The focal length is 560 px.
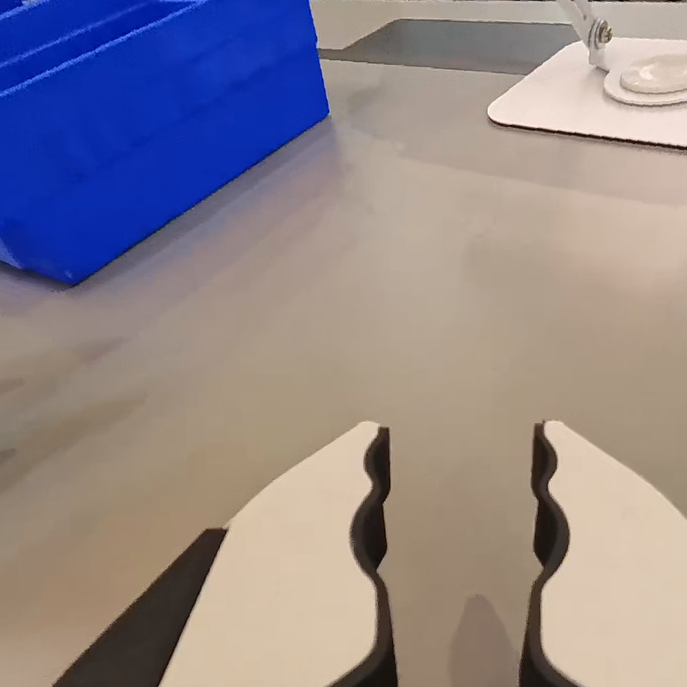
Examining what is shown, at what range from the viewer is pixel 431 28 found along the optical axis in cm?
67.6

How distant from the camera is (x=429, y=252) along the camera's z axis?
34.5 cm

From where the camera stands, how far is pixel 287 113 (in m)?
0.517

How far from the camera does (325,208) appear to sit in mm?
424

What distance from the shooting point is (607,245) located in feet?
0.990

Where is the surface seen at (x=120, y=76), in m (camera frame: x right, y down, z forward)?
(-0.123, -0.149, 0.417)

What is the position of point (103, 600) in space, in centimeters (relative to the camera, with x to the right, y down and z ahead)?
(-9.0, 10.1, 22.2)

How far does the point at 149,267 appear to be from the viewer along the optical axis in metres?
0.424

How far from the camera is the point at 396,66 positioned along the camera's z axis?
61.2 centimetres

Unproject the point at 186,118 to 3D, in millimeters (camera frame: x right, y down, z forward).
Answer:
(-96, -142, 456)

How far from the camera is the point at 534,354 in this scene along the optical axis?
0.832ft

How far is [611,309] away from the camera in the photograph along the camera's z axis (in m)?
0.261
